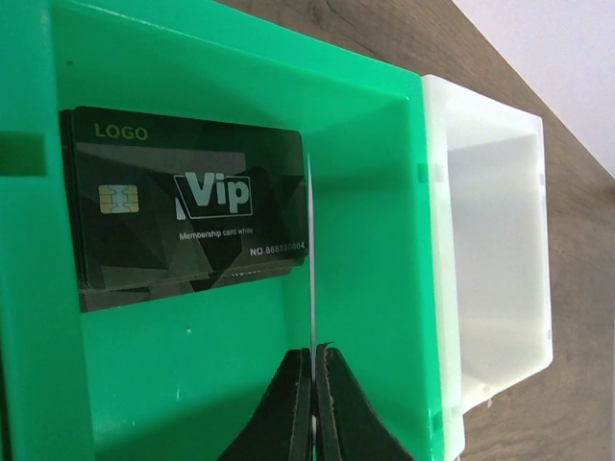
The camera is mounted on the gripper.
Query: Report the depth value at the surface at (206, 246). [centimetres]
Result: Maybe 13.4 centimetres.
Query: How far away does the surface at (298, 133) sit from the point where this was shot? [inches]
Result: Approximately 6.3 inches.
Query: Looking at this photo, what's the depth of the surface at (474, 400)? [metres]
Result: Looks like 0.227 metres.
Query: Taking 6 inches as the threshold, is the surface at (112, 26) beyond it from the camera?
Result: No
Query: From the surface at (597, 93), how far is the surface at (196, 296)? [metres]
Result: Roughly 0.481 metres.
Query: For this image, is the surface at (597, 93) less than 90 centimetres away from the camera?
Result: Yes
